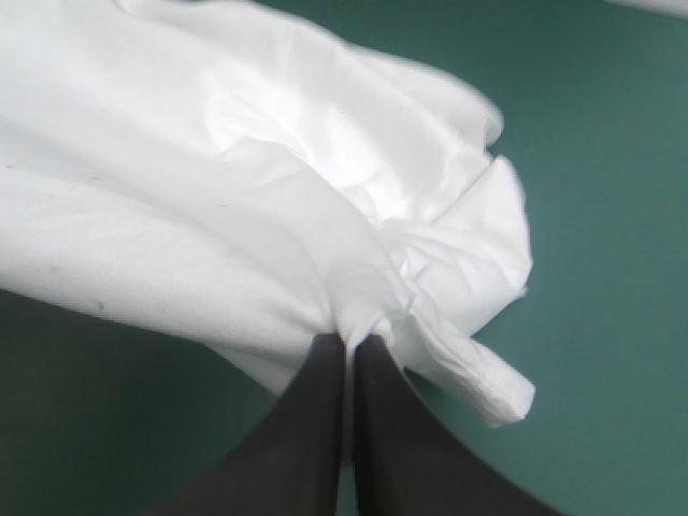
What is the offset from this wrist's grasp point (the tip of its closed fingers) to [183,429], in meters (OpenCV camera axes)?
(-0.090, 0.077, 0.175)

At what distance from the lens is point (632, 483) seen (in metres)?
0.270

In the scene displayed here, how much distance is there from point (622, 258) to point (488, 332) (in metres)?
0.092

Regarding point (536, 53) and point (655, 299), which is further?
point (536, 53)

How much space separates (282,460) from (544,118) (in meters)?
0.337

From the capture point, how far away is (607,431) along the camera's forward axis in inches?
11.02

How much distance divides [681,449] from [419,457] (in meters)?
0.271

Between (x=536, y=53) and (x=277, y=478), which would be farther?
(x=536, y=53)

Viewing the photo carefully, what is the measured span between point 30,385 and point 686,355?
14.57 inches

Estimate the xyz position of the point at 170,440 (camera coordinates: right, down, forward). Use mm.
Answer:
(-95, 114, 295)

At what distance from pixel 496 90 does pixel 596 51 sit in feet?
0.256

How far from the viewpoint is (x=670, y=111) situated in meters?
0.352

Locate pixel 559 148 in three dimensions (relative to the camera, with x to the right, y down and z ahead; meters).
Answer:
(0.141, -0.055, 0.347)

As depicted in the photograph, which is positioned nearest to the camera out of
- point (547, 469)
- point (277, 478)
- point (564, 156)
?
point (277, 478)

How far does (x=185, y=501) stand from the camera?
0.198 ft

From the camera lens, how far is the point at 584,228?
32.4 centimetres

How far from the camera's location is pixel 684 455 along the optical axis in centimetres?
27.3

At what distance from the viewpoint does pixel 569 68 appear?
0.372m

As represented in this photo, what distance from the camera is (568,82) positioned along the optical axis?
0.367 meters

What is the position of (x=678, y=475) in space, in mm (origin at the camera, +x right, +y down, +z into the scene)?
(170, 123, 270)

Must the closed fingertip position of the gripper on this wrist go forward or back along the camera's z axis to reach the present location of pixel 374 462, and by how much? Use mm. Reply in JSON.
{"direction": "back", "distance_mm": 48}

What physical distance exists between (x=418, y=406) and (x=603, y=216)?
11.13 inches

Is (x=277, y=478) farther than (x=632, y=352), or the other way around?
(x=632, y=352)

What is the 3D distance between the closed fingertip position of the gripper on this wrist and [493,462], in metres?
0.195

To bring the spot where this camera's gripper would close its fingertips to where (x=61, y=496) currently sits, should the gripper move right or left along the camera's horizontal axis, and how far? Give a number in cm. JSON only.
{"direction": "left", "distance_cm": 15.3}

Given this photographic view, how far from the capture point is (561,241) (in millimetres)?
322

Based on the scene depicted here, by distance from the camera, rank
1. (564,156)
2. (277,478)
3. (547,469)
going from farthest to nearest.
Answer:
(564,156) → (547,469) → (277,478)
